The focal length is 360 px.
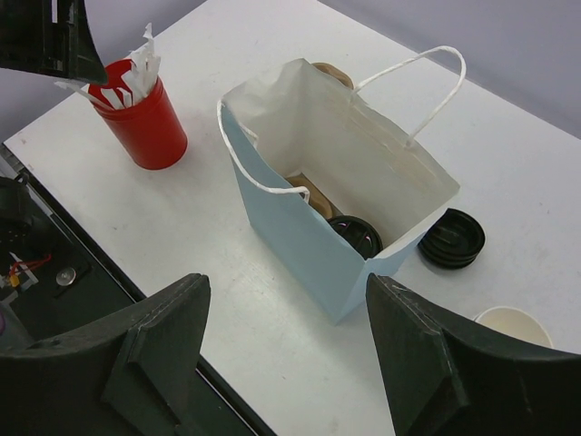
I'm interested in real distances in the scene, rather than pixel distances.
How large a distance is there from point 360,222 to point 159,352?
0.375 meters

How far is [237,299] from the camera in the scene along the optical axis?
53.3cm

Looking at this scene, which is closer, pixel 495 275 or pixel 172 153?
pixel 495 275

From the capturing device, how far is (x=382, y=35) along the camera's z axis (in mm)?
762

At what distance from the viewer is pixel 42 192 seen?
2.068 feet

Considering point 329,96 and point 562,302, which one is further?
point 562,302

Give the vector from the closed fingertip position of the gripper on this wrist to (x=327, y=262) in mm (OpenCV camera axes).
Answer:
(41, 26, 202)

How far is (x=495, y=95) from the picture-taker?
67.9cm

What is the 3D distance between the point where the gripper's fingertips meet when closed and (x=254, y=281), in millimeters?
406

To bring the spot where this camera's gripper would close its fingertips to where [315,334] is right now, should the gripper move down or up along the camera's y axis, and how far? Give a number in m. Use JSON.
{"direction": "down", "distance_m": 0.149}

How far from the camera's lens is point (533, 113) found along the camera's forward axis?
67.8 centimetres

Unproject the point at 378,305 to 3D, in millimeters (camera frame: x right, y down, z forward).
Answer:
(33, 33, 134)

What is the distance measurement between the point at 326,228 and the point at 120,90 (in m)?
0.348

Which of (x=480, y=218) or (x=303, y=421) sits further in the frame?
(x=480, y=218)

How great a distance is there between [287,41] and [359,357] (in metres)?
0.644

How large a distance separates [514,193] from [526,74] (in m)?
0.236

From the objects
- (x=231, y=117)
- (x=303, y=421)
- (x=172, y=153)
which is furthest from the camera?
(x=172, y=153)

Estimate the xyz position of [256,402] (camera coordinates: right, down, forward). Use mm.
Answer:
(-43, 247, 472)

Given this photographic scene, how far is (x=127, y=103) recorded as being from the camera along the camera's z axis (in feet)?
1.630

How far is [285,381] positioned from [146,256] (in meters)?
0.287

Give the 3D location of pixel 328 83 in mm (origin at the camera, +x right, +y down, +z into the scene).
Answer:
(41, -140, 372)

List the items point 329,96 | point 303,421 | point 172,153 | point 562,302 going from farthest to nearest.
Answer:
point 172,153, point 562,302, point 303,421, point 329,96

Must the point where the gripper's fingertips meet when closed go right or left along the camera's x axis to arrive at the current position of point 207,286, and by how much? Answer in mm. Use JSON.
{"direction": "left", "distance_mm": 31}

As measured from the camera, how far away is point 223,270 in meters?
0.554

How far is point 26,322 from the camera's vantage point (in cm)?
53.0

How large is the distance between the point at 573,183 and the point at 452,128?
0.214m

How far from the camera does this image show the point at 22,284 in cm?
55.0
